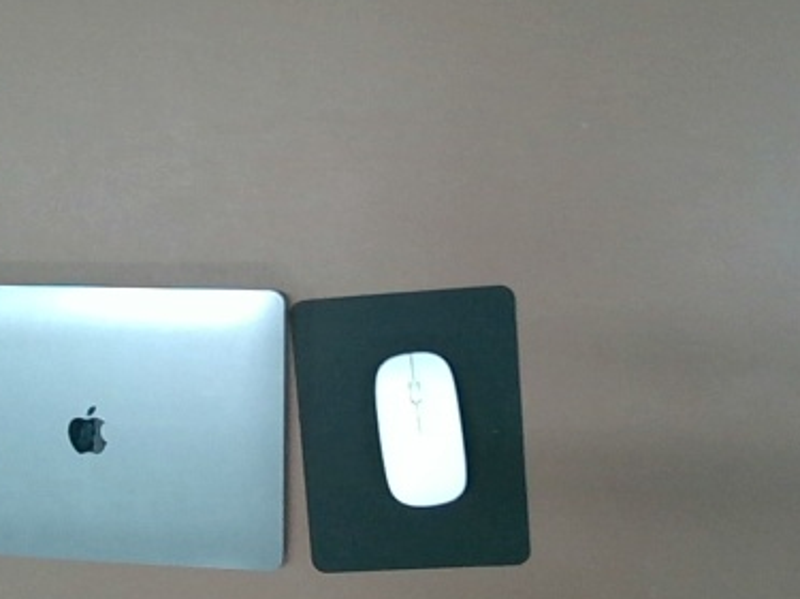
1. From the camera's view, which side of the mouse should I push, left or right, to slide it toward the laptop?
right
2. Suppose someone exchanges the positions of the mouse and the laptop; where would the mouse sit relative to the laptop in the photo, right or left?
left
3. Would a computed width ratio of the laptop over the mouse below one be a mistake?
yes
